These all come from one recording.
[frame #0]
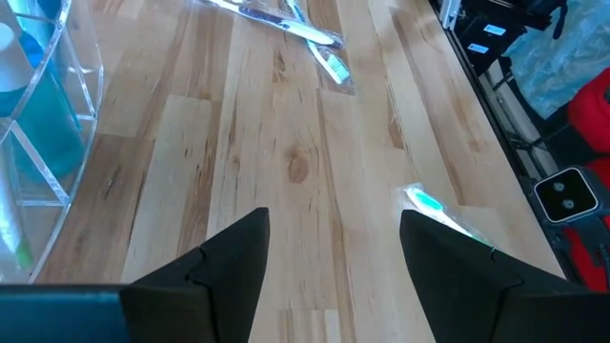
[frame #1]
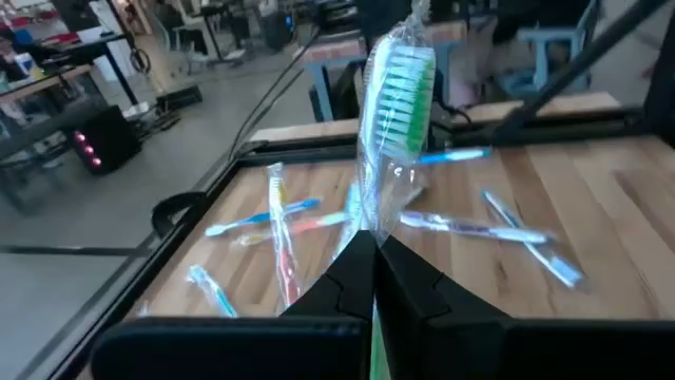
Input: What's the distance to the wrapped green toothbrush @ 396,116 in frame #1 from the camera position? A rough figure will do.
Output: Looks like 11 centimetres.
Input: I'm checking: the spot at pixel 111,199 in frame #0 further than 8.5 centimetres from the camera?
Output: yes
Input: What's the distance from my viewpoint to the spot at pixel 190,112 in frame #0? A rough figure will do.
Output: I'd say 25 centimetres.
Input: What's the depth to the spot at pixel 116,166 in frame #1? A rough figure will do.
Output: Roughly 320 centimetres.
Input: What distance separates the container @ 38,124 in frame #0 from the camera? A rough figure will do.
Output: It's roughly 16 centimetres from the lens.
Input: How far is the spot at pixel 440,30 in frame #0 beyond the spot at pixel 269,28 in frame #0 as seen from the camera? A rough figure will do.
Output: It's 13 centimetres deeper.
